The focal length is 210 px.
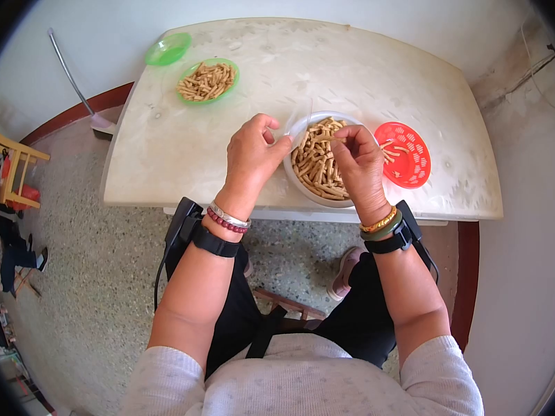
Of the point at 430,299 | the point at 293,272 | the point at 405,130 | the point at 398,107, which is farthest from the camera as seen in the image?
the point at 293,272

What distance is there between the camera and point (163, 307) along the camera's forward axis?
24.0 centimetres

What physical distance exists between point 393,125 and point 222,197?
17.09 inches

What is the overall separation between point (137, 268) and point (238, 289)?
76.8 cm

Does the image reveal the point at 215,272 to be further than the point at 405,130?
No

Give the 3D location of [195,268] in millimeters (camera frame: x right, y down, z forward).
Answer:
(-105, 77, 250)

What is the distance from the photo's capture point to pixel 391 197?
1.471 feet

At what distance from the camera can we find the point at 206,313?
26.1 cm

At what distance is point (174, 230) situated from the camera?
0.891 feet

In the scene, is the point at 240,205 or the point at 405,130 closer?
the point at 240,205

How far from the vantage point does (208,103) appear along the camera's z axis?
47.2 cm

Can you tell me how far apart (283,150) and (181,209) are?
0.162 meters

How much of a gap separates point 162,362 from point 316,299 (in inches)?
29.44

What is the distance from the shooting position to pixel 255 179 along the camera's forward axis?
25.9 cm

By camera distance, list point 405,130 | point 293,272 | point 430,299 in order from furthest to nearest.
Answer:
1. point 293,272
2. point 405,130
3. point 430,299

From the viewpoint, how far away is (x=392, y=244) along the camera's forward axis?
0.879 feet

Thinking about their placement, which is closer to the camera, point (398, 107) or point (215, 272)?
point (215, 272)

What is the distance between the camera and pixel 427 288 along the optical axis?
0.243m

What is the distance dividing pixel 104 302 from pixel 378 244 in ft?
4.206

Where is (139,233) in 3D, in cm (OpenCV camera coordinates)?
(-65.2, 11.6, 85.2)

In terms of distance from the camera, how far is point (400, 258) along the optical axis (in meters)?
0.264

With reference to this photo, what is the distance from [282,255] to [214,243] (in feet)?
2.038

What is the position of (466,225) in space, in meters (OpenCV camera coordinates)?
(1.057, 0.091, 0.846)
